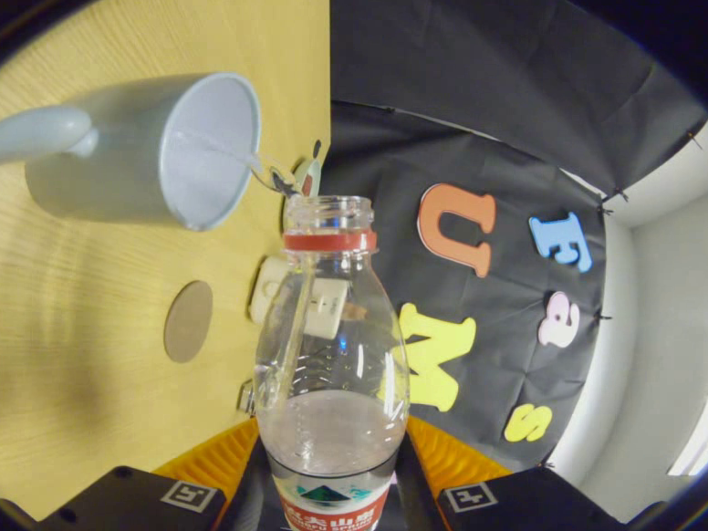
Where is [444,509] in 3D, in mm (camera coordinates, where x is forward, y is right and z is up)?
(54, 29, -78)

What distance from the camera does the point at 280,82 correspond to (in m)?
0.358

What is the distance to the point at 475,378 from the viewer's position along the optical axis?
884 millimetres

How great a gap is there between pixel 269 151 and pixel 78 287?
0.346 metres

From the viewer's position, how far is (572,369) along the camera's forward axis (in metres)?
0.984

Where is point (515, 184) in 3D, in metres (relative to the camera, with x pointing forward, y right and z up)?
(1.075, 0.667, 0.403)

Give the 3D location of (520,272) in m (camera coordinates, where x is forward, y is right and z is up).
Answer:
(1.002, 0.625, -0.010)

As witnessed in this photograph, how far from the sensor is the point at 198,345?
12.59 inches

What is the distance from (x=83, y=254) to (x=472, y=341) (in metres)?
1.000

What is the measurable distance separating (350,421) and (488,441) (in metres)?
1.144

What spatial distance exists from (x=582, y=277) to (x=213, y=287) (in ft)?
4.715

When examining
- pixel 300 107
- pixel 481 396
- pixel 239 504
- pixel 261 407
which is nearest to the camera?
pixel 239 504

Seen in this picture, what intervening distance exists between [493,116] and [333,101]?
61.5 cm

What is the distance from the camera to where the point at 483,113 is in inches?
36.69

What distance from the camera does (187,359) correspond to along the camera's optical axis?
297 mm

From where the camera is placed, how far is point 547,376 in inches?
37.37

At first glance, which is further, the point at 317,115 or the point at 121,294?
the point at 317,115

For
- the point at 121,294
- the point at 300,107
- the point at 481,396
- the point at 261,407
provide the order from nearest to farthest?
the point at 261,407, the point at 121,294, the point at 300,107, the point at 481,396

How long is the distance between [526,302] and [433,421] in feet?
1.956

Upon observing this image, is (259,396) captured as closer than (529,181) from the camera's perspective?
Yes

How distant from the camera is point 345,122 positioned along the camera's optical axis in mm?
985

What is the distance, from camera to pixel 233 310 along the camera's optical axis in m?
0.412

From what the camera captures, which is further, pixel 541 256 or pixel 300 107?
pixel 541 256
